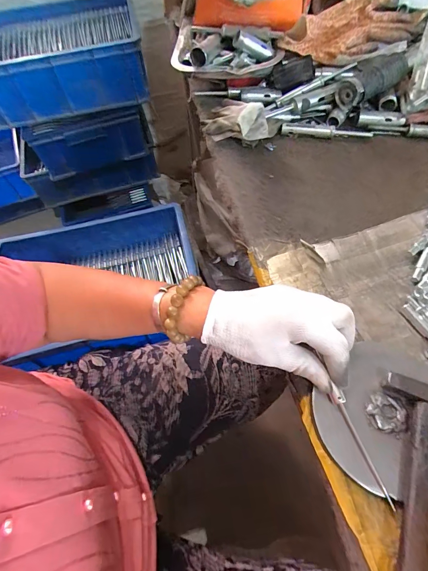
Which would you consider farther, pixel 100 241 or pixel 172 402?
pixel 100 241

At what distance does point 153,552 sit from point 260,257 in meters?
0.356

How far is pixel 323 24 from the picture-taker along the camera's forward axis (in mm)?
476

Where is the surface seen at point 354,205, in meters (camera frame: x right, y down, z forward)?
(0.188, -0.108, 0.422)

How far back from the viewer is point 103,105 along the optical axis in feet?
2.499

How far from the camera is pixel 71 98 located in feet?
2.398

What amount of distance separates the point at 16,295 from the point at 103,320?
0.285 ft

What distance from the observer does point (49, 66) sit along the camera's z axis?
0.671 m

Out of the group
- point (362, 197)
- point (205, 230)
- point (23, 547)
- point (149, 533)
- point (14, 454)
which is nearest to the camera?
point (23, 547)

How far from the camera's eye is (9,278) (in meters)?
0.304

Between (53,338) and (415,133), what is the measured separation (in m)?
0.592

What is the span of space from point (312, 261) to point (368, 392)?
151mm

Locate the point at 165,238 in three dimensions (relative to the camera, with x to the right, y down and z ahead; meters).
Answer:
(-0.112, -0.109, 0.716)

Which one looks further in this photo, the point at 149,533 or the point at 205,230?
the point at 205,230

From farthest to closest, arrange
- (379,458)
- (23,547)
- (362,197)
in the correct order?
(362,197)
(379,458)
(23,547)

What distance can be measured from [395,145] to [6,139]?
1263 mm

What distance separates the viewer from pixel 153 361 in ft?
1.483

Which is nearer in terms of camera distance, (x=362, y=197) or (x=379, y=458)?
(x=379, y=458)

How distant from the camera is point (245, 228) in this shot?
0.403 m

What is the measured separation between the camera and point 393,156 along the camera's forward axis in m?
0.476

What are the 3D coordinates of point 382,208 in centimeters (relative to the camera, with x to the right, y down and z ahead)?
(22.3, -10.3, 42.1)

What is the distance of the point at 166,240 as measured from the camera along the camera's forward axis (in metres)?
0.716

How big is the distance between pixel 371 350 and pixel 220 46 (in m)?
0.522
